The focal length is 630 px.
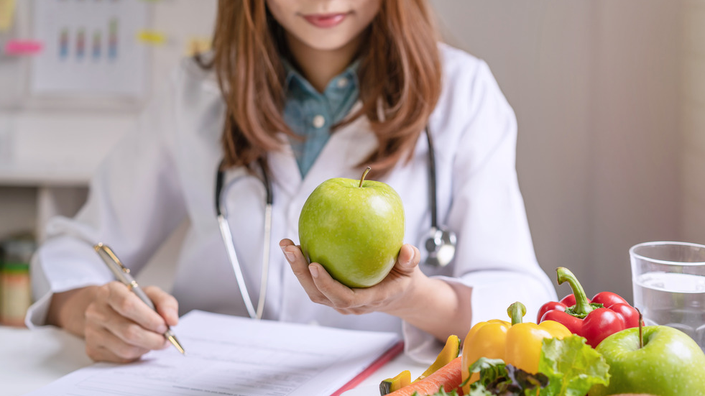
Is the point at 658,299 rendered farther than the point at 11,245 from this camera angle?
No

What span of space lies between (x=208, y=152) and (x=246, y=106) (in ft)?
0.49

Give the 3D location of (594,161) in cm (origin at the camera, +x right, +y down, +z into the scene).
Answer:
(69, -10, 180)

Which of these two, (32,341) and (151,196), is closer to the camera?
(32,341)

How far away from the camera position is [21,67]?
2388 millimetres

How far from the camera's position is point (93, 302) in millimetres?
924

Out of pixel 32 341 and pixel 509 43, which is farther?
pixel 509 43

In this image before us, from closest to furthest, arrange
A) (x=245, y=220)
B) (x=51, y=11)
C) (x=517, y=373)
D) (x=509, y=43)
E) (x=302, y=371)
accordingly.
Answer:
1. (x=517, y=373)
2. (x=302, y=371)
3. (x=245, y=220)
4. (x=509, y=43)
5. (x=51, y=11)

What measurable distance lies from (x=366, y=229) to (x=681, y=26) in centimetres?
123

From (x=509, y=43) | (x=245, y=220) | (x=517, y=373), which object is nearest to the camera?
(x=517, y=373)

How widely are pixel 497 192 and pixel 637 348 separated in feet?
2.04

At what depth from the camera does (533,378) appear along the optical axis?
436mm

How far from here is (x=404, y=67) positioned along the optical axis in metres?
1.10

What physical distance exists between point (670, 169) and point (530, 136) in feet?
1.32

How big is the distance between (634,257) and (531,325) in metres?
0.25

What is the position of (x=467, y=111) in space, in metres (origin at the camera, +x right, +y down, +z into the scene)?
(0.21, -0.16, 1.17)

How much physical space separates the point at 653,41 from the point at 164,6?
164 cm

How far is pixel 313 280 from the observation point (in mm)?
655

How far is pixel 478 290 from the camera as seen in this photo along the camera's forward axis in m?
0.94

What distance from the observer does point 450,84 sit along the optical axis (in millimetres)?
1206

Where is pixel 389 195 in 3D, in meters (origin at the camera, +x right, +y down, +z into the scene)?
(0.04, 0.00, 0.67)

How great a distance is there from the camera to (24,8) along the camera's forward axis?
2349mm

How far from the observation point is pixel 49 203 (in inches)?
77.0
